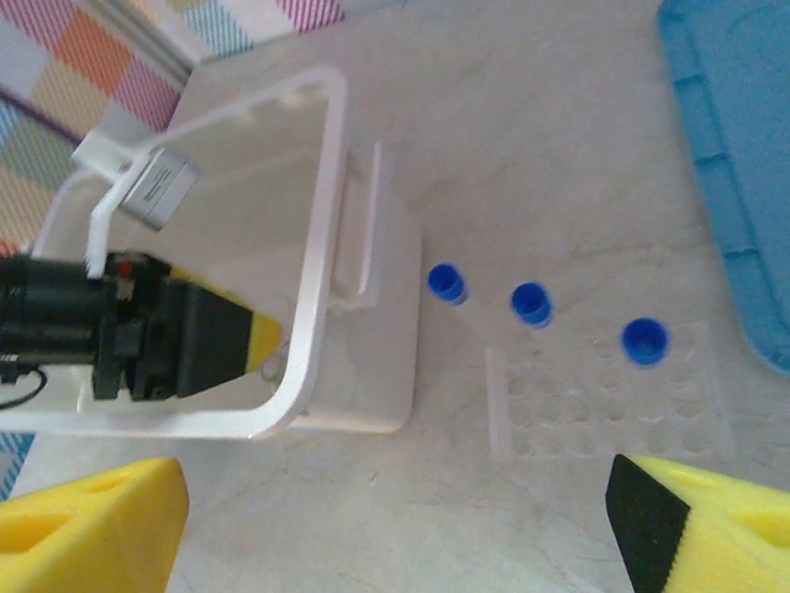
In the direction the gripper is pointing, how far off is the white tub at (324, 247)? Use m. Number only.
0.175

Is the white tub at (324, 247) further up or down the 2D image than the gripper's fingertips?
up

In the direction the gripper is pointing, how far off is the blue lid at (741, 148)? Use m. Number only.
0.275

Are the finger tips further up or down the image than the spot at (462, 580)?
up

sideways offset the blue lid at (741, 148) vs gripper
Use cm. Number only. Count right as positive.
+23.9

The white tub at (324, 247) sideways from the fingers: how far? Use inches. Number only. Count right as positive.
-1.5

